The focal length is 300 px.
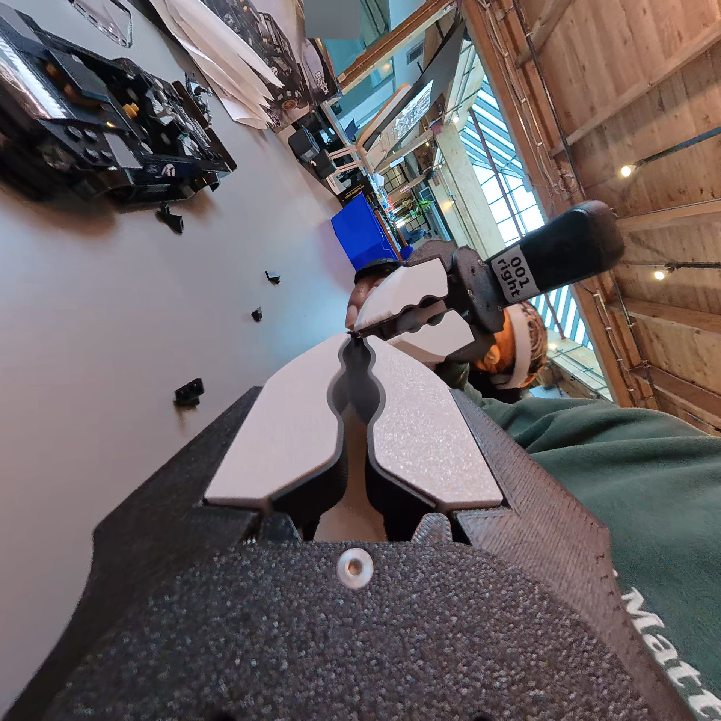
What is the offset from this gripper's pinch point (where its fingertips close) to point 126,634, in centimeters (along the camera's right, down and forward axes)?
(-3.1, 4.7, -10.2)

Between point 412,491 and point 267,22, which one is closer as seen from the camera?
point 412,491

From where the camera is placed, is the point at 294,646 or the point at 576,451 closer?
the point at 294,646

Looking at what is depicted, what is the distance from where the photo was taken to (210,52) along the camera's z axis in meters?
0.358

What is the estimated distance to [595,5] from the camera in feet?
9.483

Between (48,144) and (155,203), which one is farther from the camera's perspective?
(155,203)

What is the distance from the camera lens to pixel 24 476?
0.087 meters

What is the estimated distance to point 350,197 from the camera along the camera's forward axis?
3.786 feet

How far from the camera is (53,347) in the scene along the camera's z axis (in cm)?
10.8

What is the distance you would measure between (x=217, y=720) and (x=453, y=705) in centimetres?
2.8

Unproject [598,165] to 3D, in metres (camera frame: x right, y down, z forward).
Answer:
(2.988, -2.450, 3.799)

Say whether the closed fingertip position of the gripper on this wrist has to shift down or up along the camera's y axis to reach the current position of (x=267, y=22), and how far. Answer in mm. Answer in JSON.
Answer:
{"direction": "up", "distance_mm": 479}

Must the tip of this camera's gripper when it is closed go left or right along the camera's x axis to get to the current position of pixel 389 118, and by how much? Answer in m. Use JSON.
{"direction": "right", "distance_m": 0.098}

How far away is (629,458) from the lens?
0.269m

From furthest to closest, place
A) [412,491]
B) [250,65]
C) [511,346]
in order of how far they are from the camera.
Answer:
1. [511,346]
2. [250,65]
3. [412,491]

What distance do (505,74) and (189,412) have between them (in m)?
5.836

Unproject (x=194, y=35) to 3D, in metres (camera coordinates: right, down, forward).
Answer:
(-0.185, -0.362, 0.336)

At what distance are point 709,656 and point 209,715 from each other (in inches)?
10.84

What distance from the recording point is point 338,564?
0.164ft

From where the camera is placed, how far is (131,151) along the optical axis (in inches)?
5.91

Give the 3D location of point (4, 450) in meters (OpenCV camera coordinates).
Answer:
(-0.101, 0.025, 0.086)

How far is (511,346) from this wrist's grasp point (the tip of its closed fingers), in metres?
0.884

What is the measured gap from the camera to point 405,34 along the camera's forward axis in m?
4.225

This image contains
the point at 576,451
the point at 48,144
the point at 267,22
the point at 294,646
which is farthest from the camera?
the point at 267,22

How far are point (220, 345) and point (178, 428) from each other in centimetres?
6.3

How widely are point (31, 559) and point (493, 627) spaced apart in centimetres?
11.5

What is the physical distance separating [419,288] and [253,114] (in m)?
0.440
